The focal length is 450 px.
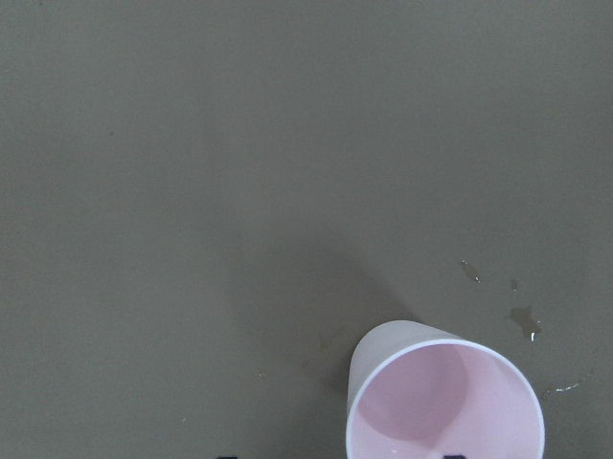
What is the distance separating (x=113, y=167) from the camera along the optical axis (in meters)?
0.243

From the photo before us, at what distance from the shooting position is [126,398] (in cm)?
24.9

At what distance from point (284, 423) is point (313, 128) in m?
0.165

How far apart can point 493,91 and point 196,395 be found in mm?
236

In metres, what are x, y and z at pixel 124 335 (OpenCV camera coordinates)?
(-0.101, 0.057, 0.247)

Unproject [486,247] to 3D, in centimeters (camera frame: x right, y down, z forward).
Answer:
(10.0, 0.8, 24.8)

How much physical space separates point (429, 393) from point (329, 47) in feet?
0.651

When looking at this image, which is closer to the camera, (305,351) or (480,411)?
(480,411)

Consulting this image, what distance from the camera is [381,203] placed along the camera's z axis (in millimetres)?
246

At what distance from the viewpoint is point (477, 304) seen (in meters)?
0.249

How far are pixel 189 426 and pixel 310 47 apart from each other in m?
0.220

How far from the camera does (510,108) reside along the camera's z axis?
24.5 centimetres

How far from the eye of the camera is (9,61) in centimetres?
24.0

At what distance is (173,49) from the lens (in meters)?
0.241

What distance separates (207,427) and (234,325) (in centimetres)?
6.0

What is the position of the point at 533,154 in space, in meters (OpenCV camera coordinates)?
(0.125, -0.043, 0.246)

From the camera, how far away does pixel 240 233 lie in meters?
0.246

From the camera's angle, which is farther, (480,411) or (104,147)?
(104,147)

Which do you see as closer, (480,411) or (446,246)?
(480,411)

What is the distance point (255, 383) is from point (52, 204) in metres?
0.150

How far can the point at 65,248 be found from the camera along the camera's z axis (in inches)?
9.64
